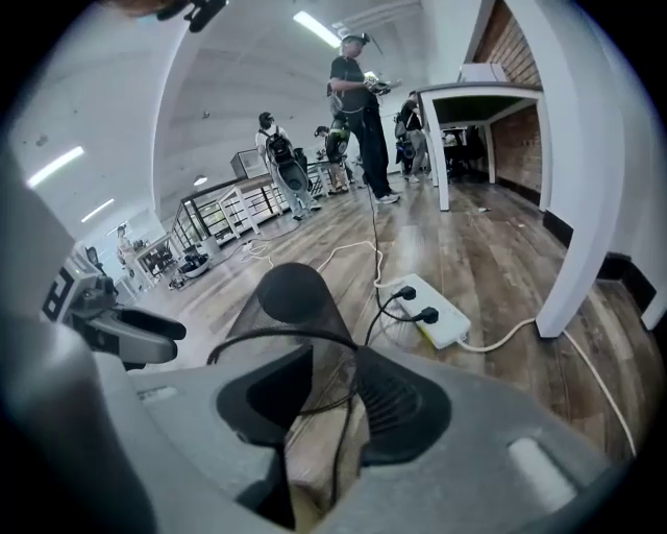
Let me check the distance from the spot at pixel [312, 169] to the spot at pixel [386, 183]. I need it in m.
~2.6 m
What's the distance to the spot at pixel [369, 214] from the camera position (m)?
~1.3 m
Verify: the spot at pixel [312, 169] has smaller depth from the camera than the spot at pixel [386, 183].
no
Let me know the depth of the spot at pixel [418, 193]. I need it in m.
~1.5 m
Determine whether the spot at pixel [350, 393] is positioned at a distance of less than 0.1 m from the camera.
no
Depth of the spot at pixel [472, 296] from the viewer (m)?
~0.3 m
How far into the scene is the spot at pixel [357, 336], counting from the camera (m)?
~0.4 m
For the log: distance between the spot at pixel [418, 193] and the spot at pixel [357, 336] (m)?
~1.7 m
